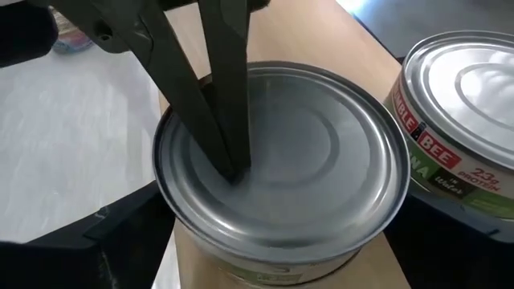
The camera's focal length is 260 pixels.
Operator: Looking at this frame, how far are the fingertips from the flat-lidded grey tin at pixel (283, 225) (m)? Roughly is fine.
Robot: 0.03 m
